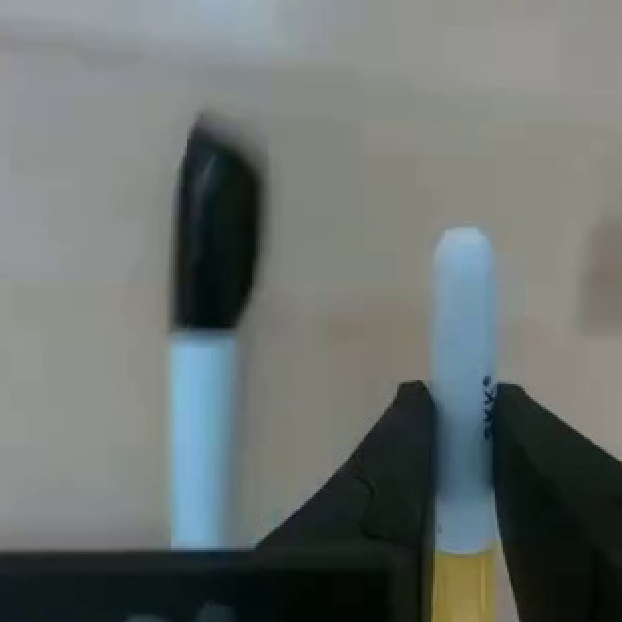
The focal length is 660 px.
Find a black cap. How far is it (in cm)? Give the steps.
Position in the image: (220, 192)
Edge pixels: (212, 329), (222, 134)
Apparent size = √((222 − 212)² + (329 − 134)²) = 195 px
Actual size ≈ 3.6 cm
Distance from the camera = focal length × actual size ÷ apparent size = 660 × 3.6 ÷ 195 = 12.2 cm
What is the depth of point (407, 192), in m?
0.129
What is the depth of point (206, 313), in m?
0.118
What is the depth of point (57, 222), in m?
0.120
